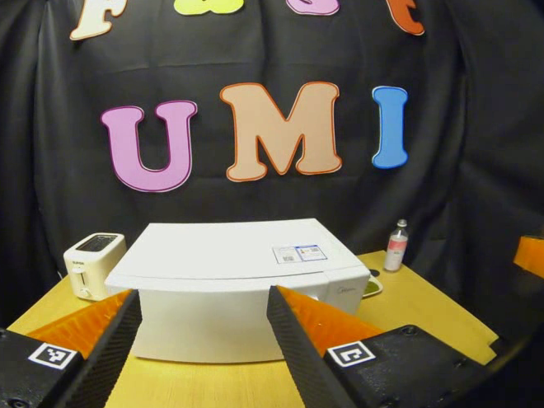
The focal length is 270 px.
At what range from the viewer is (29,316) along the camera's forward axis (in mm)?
372

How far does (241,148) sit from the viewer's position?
0.687 meters

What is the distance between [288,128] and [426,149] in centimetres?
49.4

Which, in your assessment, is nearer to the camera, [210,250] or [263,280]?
[263,280]

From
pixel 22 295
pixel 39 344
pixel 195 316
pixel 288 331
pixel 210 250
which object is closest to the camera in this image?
pixel 39 344

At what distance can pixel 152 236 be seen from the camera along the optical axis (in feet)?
1.500

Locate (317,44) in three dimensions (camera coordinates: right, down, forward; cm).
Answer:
(16.5, -50.0, 62.2)

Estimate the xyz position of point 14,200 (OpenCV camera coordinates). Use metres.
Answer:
(-0.817, 0.020, 0.552)

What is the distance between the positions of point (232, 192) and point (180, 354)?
49.4 cm

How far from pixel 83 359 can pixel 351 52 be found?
87.8 centimetres

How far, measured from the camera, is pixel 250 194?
733 millimetres

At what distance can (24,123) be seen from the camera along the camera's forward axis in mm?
564

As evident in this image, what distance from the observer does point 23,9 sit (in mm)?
364

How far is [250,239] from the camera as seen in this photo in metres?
0.473

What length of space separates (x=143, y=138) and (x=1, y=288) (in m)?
0.725

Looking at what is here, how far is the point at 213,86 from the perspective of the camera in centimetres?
63.9

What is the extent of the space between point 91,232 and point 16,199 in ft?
1.004

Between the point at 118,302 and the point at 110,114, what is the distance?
0.744 metres

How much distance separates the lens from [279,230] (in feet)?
1.710

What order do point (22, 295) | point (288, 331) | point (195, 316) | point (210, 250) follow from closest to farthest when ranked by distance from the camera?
1. point (288, 331)
2. point (195, 316)
3. point (210, 250)
4. point (22, 295)

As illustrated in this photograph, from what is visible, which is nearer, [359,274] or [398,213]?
[359,274]

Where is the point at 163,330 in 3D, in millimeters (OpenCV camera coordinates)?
(-144, 220, 329)
